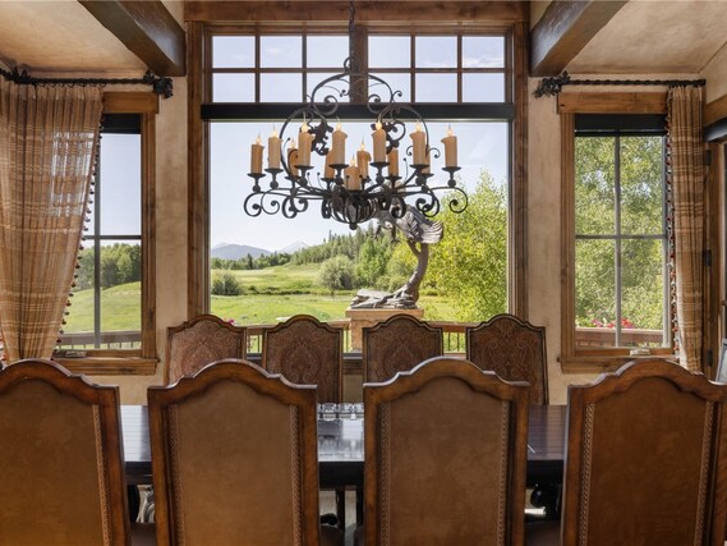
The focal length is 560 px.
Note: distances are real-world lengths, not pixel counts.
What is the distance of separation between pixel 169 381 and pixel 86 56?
2029 mm

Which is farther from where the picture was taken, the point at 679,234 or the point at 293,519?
the point at 679,234

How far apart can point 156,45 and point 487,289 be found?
7.86 ft

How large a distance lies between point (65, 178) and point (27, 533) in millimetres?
2397

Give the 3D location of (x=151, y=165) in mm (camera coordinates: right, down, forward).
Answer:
(-1312, -665, 3497)

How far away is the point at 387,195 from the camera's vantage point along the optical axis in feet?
6.81

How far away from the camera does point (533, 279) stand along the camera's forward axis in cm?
348

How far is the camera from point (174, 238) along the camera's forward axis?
11.5 ft

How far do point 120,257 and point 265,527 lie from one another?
8.50 ft

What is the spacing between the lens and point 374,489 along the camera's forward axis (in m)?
1.43

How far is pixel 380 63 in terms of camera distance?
3600 millimetres

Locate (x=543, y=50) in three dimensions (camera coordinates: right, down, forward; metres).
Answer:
(1.04, -1.28, 3.18)

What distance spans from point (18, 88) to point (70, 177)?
64cm

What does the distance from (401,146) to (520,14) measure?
109 centimetres

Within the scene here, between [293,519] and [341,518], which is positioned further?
[341,518]

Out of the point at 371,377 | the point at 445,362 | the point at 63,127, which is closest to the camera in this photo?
the point at 445,362

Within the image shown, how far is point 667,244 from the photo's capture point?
349 cm

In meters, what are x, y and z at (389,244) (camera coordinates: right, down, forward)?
(0.17, -0.18, 3.62)

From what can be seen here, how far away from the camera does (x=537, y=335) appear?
2.84 meters

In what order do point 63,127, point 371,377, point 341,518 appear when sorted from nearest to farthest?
1. point 341,518
2. point 371,377
3. point 63,127

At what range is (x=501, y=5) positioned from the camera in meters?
3.46

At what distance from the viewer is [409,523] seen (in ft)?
4.75

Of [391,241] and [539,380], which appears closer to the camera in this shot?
[539,380]
